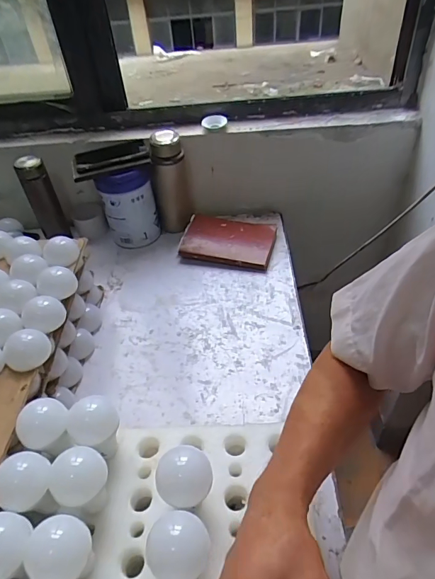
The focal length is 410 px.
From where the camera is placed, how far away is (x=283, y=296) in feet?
2.871

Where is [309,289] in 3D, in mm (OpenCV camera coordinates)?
(271, -1, 1209)

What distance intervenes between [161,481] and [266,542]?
0.192 meters

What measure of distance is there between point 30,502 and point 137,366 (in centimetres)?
32.3

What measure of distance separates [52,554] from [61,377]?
1.089ft

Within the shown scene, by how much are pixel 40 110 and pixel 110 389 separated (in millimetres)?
679

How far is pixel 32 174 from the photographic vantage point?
911mm

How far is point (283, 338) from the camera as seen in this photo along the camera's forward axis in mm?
794

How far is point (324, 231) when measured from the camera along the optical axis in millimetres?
1111

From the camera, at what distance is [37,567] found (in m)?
0.420

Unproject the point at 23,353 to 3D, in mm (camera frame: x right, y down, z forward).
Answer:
(-285, 94, 606)

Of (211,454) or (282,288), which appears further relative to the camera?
(282,288)

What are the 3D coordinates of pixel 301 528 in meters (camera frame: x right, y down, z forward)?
(0.065, 0.185, 0.319)

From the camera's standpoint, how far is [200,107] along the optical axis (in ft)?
3.169

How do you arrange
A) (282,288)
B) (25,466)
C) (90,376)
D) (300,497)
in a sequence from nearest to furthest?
(300,497) < (25,466) < (90,376) < (282,288)

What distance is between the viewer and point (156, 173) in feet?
3.059

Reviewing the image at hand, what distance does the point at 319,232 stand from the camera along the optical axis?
1112mm

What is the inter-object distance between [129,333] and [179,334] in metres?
0.103

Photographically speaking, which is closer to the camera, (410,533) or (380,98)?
(410,533)

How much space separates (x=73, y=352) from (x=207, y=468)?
0.393 m

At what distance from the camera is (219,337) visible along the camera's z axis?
2.652ft

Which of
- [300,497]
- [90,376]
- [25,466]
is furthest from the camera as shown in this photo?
[90,376]
